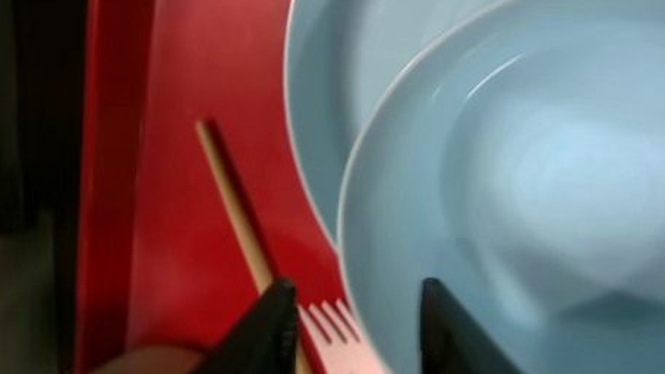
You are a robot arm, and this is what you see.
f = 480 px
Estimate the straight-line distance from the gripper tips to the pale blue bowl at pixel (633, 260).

0.091 m.

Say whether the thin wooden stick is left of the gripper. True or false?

True.

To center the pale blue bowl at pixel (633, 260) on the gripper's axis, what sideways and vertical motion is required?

Right 0.080 m, down 0.022 m.

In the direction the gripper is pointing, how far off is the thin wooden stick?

0.078 m.

